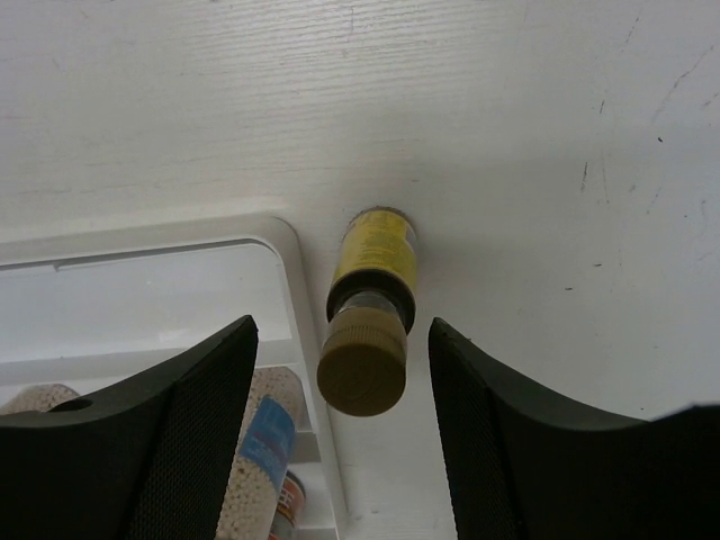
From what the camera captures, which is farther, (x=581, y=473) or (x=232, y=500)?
(x=232, y=500)

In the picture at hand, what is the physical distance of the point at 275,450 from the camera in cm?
24.6

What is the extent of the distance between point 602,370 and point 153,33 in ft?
1.132

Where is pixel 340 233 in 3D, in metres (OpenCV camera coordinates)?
(-0.012, -0.027, 0.275)

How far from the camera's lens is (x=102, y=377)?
0.322 m

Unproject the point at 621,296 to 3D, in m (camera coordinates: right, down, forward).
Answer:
(0.164, 0.012, 0.275)

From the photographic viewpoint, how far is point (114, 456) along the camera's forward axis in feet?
0.212

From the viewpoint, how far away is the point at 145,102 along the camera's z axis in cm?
25.4

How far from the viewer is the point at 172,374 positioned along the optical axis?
0.307 ft

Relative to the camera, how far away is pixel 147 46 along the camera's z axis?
24.3 centimetres

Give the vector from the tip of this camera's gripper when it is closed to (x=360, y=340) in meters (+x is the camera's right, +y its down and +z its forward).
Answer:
(0.006, 0.002, -0.018)

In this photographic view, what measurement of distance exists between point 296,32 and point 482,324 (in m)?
0.206

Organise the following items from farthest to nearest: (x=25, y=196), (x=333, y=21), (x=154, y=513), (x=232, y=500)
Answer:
(x=25, y=196), (x=333, y=21), (x=232, y=500), (x=154, y=513)

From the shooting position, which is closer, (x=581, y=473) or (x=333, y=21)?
(x=581, y=473)

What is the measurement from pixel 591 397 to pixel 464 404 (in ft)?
0.837

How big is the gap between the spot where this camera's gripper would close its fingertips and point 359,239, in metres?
0.073

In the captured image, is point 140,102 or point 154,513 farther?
point 140,102

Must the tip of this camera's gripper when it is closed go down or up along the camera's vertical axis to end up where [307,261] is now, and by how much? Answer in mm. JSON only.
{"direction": "up", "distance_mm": 26}

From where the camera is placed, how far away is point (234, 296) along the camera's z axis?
290 mm

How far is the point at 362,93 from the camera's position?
24.4cm

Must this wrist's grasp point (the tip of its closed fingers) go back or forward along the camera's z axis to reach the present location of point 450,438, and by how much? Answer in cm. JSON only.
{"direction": "back", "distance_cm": 3.7}

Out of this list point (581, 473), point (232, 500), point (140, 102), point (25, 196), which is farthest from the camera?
point (25, 196)

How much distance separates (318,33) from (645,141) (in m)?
0.188

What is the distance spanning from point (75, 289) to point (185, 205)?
10.2cm

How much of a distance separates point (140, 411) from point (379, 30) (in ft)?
0.739

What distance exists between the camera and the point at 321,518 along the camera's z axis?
364 mm

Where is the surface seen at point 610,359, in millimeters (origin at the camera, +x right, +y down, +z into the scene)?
(167, 55, 292)
